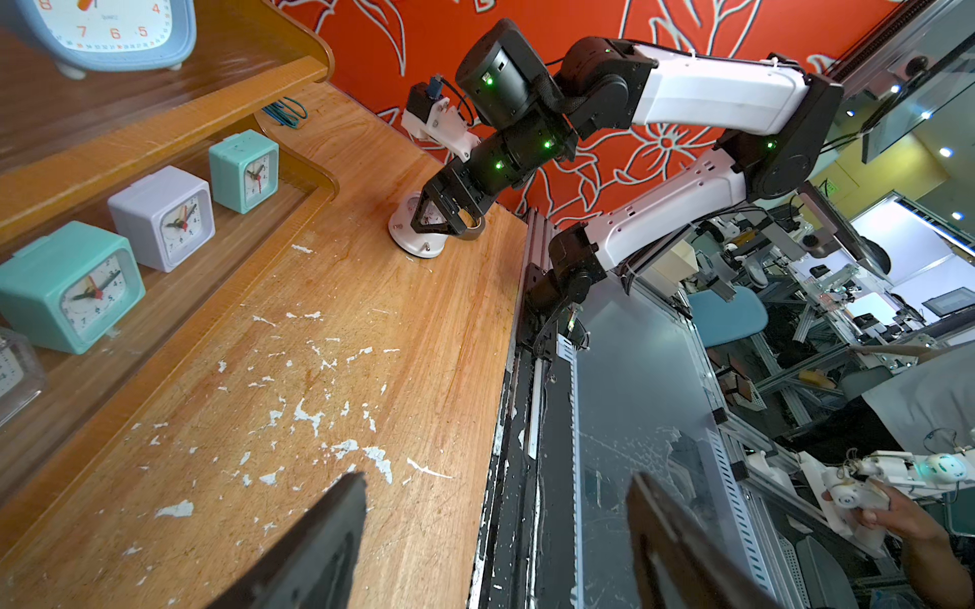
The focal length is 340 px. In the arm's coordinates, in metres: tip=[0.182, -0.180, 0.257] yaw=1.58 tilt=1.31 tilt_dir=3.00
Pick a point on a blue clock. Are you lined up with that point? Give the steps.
Blue clock: pixel (96, 295)
Where the gripper would land if lowered vertically: (316, 599)
Error right in the picture ≈ -0.199 m
Error up in the picture ≈ 0.131 m
Picture right, in the arm's axes = (cos(yaw), sin(yaw)) = (cos(1.58), sin(1.58)) = (-0.009, 1.000)
Picture up, in the arm's axes = (-sin(yaw), cos(yaw)) = (-1.000, -0.009)
Move = error right × picture right + error up × picture up = -0.199 × (-0.009, 1.000) + 0.131 × (-1.000, -0.009) = (-0.129, -0.200) m
New position = tip + move = (0.182, -0.180) + (-0.129, -0.200) = (0.053, -0.380) m
Distance to move = √((-0.129)² + (-0.200)²) = 0.238 m
Lined up (within 0.02 m)? 0.238 ≥ 0.02, so no
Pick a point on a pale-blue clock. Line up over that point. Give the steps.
Pale-blue clock: pixel (245, 155)
Where the gripper would land if lowered vertically: (316, 599)
Error right in the picture ≈ -0.188 m
Error up in the picture ≈ 0.295 m
Picture right, in the arm's axes = (cos(yaw), sin(yaw)) = (cos(1.58), sin(1.58)) = (-0.009, 1.000)
Picture up, in the arm's axes = (-sin(yaw), cos(yaw)) = (-1.000, -0.009)
Move = error right × picture right + error up × picture up = -0.188 × (-0.009, 1.000) + 0.295 × (-1.000, -0.009) = (-0.293, -0.191) m
New position = tip + move = (0.182, -0.180) + (-0.293, -0.191) = (-0.111, -0.371) m
Distance to move = √((-0.293)² + (-0.191)²) = 0.350 m
Lined up before the move (within 0.02 m)? 0.350 ≥ 0.02, so no
